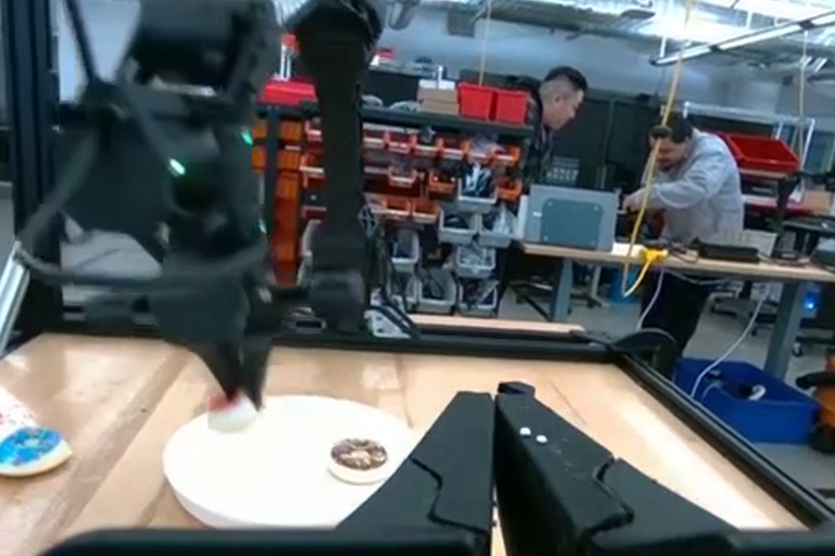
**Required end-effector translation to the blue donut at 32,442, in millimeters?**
left: 302, down: 189, forward: 269

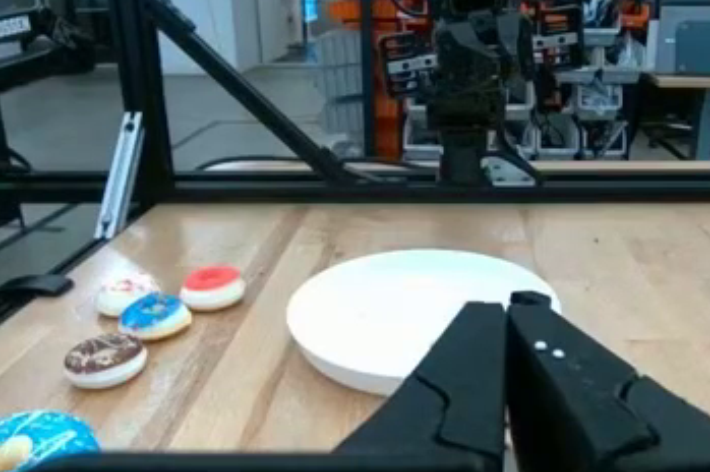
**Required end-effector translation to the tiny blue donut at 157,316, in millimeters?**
left: 209, down: 178, forward: 304

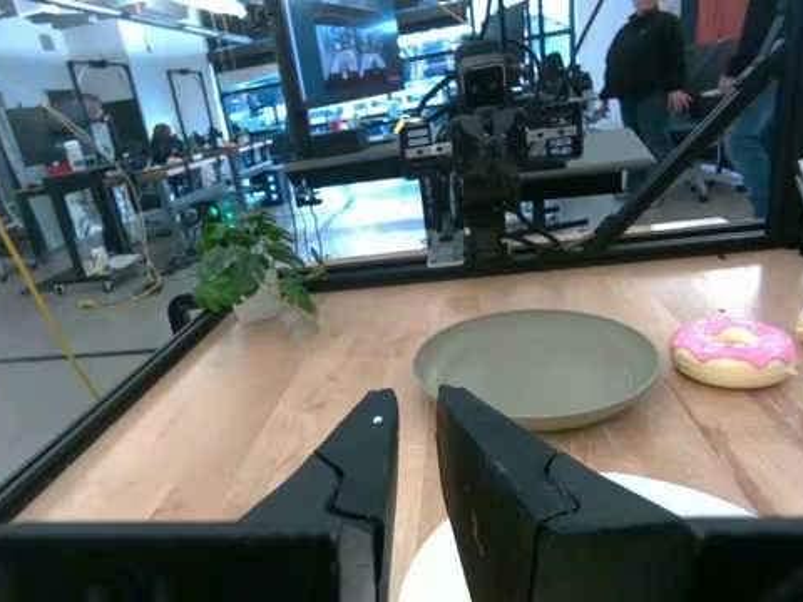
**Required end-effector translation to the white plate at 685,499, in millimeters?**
right: 166, down: 143, forward: 143

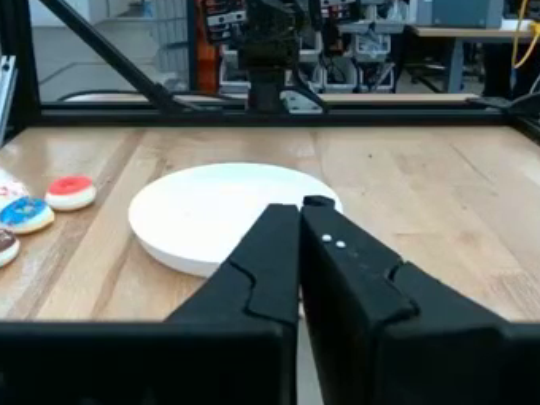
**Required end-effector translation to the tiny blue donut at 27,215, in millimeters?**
left: 209, down: 178, forward: 304

